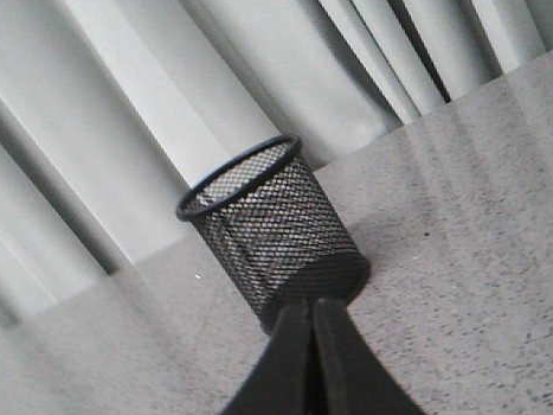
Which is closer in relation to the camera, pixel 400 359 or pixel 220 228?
pixel 400 359

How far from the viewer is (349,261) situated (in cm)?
35.1

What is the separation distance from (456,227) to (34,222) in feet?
1.759

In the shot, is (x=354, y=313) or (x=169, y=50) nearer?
(x=354, y=313)

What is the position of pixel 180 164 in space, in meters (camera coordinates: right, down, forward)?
(-0.109, -0.049, 0.668)

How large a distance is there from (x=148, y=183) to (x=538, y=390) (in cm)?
54.1

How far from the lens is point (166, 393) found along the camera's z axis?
37.8 centimetres

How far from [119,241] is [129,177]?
8.0 cm

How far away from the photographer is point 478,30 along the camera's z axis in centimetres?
57.6

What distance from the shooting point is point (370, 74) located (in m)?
0.599

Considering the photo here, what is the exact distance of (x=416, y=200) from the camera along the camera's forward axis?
420mm

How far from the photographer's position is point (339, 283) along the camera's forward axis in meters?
0.344

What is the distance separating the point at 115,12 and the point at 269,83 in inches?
6.82

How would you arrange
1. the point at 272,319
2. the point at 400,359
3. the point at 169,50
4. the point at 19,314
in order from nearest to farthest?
1. the point at 400,359
2. the point at 272,319
3. the point at 169,50
4. the point at 19,314

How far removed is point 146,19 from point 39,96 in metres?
0.153

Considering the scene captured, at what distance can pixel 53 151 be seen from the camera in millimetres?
664

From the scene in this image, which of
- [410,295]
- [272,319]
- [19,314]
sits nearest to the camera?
[410,295]

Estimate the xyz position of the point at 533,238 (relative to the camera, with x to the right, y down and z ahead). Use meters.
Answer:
(0.134, 0.016, 0.297)

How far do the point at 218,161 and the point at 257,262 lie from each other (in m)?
0.327

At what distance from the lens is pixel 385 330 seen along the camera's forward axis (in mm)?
302

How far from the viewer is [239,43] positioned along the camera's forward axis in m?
0.635

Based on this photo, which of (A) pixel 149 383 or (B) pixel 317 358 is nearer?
(B) pixel 317 358

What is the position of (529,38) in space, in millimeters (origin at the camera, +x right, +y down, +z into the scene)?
(254, -169, 565)
